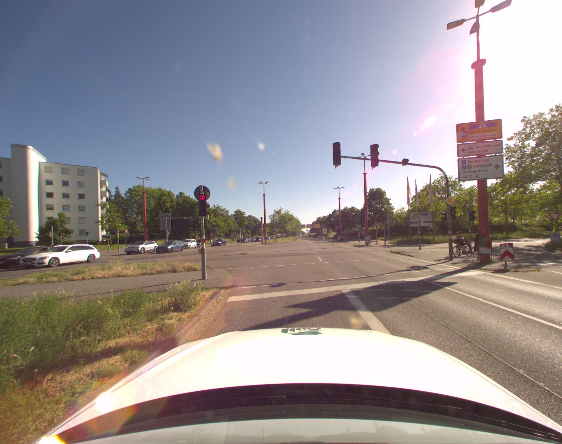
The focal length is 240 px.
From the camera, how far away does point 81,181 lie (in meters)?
61.0

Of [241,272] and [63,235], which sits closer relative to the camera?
[241,272]

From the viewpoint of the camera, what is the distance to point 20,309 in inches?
150

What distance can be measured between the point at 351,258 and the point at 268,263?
5696 mm

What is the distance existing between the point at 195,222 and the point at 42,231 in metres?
28.3

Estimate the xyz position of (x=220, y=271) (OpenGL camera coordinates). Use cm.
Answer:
(-277, -226, -1148)

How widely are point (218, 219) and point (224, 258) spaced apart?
65639 millimetres

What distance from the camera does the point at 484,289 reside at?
239 inches

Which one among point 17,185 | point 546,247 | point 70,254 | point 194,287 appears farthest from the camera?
point 17,185

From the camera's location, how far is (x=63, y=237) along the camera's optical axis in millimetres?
47991

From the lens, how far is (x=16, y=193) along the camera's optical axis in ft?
173

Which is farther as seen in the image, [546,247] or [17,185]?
[17,185]

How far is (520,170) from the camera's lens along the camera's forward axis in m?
27.1

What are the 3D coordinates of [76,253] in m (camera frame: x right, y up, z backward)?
(-14.90, -2.32, -19.03)

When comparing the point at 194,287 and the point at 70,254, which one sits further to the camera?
the point at 70,254

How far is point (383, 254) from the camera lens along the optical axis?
17842 mm

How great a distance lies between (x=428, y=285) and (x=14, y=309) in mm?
8859

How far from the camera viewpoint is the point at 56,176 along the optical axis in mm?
59009

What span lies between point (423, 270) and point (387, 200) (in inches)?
2492

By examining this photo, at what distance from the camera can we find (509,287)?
6.30m

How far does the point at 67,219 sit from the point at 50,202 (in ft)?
15.0

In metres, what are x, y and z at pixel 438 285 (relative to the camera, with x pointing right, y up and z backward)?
(4.65, -1.83, -6.77)

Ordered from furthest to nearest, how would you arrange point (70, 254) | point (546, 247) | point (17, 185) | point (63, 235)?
point (17, 185) → point (63, 235) → point (546, 247) → point (70, 254)
